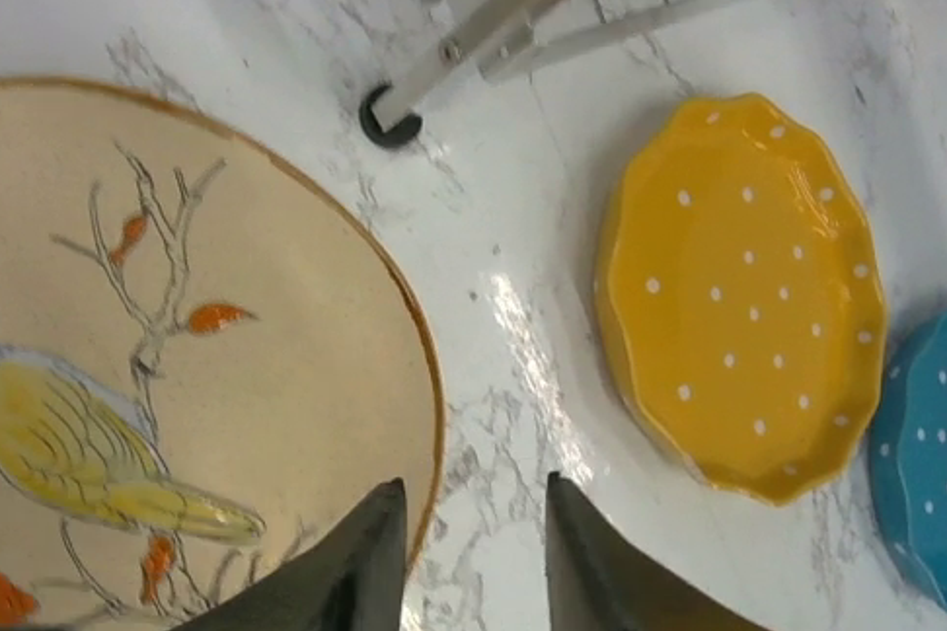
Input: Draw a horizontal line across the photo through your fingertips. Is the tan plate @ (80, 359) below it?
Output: No.
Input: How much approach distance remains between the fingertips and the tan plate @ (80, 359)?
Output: 6.9 centimetres or so.
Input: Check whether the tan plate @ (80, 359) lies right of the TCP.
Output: No.
